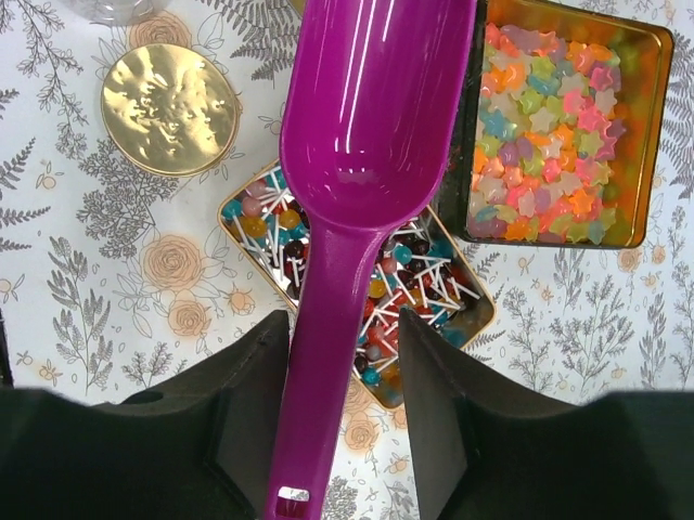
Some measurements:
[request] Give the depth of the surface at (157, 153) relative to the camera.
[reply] ~27.6 cm
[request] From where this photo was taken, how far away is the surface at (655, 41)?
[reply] ~33.0 cm
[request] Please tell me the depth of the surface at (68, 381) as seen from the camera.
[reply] ~29.1 cm
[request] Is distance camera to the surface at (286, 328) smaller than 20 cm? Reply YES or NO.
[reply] YES
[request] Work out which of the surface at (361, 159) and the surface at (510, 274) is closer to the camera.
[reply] The surface at (361, 159)
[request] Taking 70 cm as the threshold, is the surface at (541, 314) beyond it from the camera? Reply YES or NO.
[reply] NO
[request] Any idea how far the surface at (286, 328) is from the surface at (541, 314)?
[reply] ~33.4 cm
